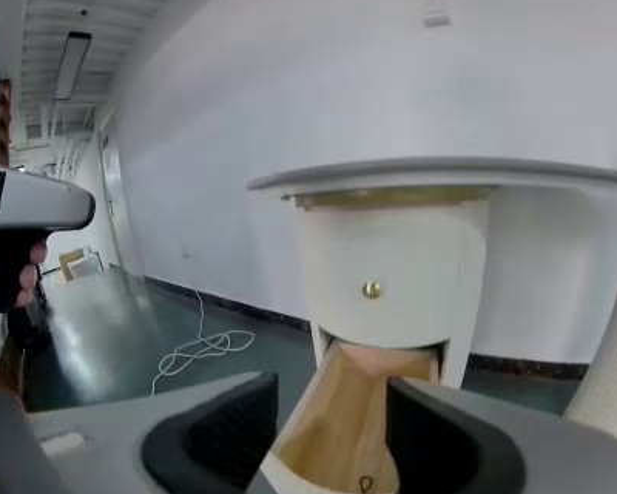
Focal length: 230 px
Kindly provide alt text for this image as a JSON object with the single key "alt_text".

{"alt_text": "A white cabinet with one drawer open, seen from a gripper's viewpoint in a corridor with a dark green floor."}

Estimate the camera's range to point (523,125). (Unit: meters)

Approx. 0.511 meters

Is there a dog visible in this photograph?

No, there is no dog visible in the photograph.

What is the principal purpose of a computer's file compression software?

Its principal purpose is to reduce the amount of storage space that files occupy.

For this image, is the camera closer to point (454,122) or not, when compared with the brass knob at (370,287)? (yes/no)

No

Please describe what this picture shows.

The picture shows a gripper's dark jaws in front of a small white cabinet with an open lower drawer, set against a white wall in a corridor with a dark green floor.

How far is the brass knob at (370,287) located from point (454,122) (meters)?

Approx. 0.678 meters

